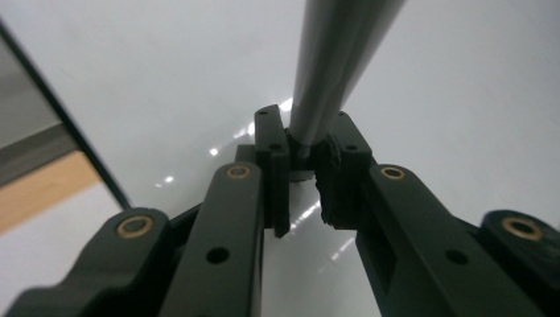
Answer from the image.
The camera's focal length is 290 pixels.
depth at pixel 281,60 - 12.7 centimetres
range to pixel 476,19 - 19.4 centimetres
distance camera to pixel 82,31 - 9.9 centimetres
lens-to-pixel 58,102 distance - 9.3 centimetres
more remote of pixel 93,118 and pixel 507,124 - pixel 507,124
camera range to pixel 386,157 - 13.9 centimetres
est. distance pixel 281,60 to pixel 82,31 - 7.5 centimetres
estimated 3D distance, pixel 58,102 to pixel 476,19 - 24.1 centimetres
